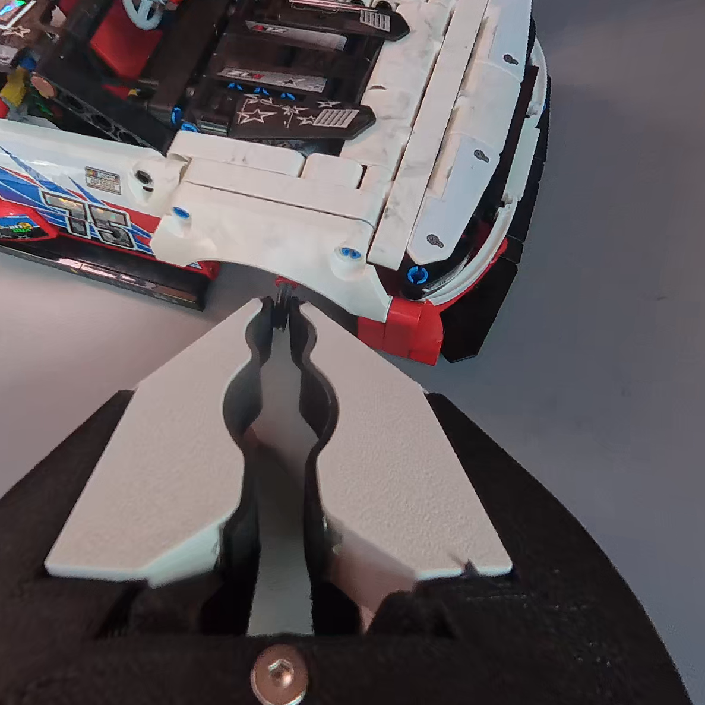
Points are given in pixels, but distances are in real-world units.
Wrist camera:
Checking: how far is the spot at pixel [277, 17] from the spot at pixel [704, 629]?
about 19.9 cm
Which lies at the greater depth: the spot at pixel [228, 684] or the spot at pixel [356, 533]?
the spot at pixel [356, 533]
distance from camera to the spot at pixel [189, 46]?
about 13.4 cm
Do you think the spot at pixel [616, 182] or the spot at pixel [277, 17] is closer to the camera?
the spot at pixel [277, 17]
